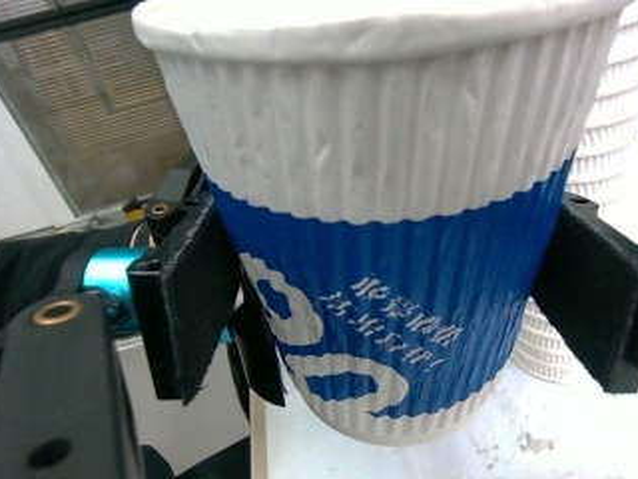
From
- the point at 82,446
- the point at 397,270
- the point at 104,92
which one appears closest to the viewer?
the point at 82,446

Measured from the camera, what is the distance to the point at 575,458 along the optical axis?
254mm

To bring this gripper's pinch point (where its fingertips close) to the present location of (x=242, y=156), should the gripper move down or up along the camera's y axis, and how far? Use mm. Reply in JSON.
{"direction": "up", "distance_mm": 18}

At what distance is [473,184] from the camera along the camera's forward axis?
0.200ft

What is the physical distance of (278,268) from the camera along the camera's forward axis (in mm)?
78

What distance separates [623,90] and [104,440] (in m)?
0.24

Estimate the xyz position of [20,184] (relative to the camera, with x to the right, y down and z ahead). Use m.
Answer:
(-1.589, -0.294, 2.410)

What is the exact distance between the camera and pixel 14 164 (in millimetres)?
2361

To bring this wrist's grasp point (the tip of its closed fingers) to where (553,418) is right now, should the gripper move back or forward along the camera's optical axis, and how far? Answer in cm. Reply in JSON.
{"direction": "forward", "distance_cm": 16.7}

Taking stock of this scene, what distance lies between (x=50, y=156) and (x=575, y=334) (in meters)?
2.77

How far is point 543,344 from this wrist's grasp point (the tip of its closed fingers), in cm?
23.5

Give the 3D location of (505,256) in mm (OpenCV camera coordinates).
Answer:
(33, 3, 74)

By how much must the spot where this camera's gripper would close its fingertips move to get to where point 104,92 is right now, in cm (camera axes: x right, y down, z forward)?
(-112.7, -76.9, 220.6)

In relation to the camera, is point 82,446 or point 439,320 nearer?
point 82,446

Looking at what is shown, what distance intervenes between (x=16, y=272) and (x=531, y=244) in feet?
1.14

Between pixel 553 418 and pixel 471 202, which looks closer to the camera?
pixel 471 202

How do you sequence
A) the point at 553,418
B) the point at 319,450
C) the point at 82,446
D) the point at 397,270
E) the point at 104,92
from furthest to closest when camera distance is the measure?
the point at 104,92 → the point at 319,450 → the point at 553,418 → the point at 397,270 → the point at 82,446

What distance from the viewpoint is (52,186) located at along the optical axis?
2462 millimetres

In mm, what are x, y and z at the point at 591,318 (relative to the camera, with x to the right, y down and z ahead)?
(54, 16, 82)

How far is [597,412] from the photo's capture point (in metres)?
0.27

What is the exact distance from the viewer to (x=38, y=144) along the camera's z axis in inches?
92.41

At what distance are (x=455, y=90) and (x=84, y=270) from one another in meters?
0.07

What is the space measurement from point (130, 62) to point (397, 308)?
257.2cm

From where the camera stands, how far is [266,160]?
0.205ft

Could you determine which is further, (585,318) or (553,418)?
(553,418)

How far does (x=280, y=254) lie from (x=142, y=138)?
8.678ft

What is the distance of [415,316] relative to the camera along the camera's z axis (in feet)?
0.25
